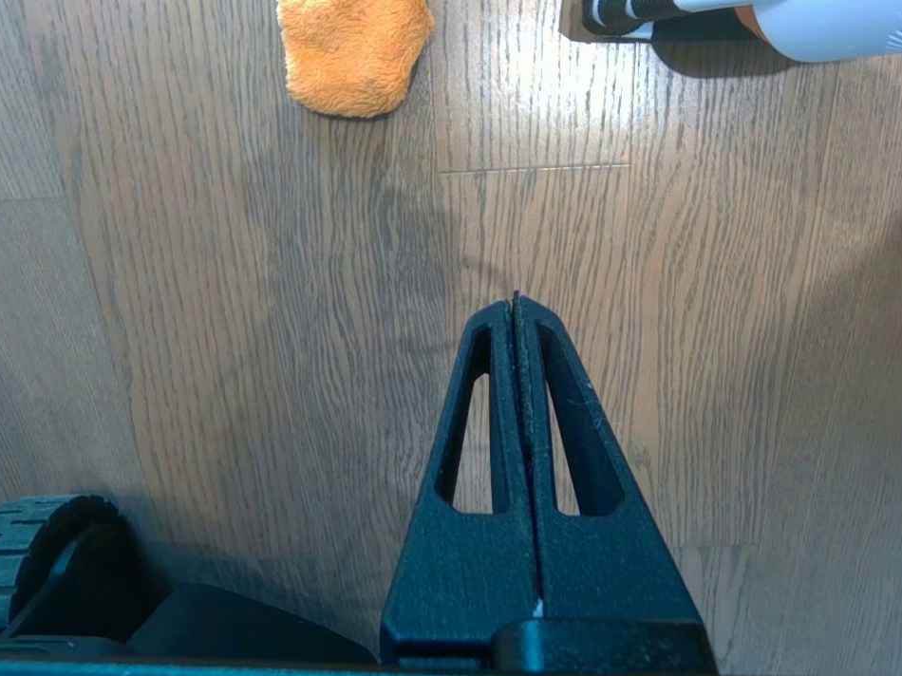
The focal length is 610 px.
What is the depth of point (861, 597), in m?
0.533
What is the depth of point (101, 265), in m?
0.431
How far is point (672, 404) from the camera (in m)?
0.470
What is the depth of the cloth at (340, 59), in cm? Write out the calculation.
Real size ≈ 8.0 cm
Edges: (285, 59), (418, 59)
Size in pixels = 418 - 285 = 133 px
Distance from the camera = focal length · real size / size in pixels = 610 · 8.0 / 133 = 36.7 cm
